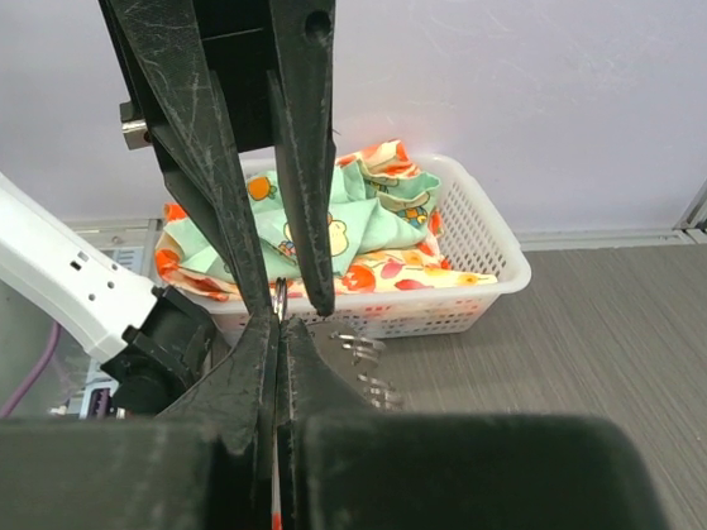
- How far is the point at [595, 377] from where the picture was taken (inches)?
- approximately 24.2 inches
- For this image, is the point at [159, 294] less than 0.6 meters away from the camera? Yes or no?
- yes
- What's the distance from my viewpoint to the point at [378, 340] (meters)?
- approximately 0.612 meters
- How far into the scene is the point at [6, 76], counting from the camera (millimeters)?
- approximately 564 millimeters
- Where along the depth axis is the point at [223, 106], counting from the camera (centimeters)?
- approximately 14.6 centimeters
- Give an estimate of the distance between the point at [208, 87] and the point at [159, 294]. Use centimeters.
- approximately 32.2 centimeters
